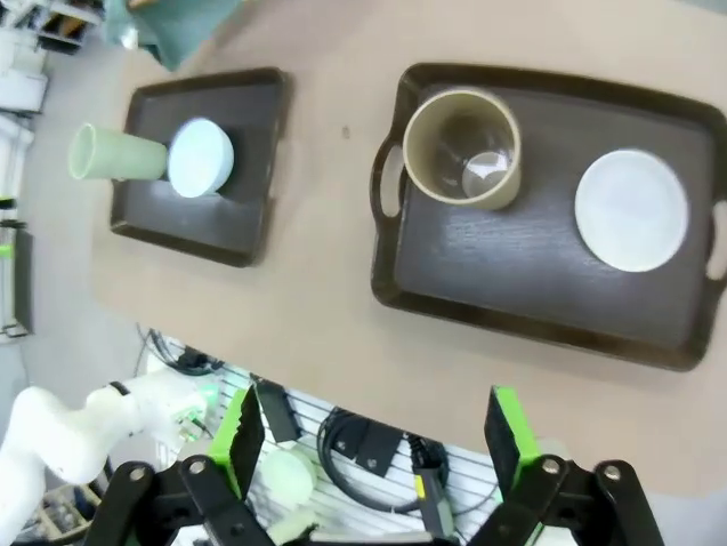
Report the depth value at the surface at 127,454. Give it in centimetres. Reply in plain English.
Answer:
The surface at 127,454 sits about 229.5 centimetres away.
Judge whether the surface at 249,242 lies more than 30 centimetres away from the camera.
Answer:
Yes.
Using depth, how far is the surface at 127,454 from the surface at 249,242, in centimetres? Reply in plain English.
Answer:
Roughly 256.4 centimetres.
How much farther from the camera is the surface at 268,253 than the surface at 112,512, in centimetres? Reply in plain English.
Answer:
About 49.9 centimetres further away.
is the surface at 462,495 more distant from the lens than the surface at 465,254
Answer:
Yes.
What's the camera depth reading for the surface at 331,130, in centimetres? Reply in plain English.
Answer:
51.8 centimetres, roughly.
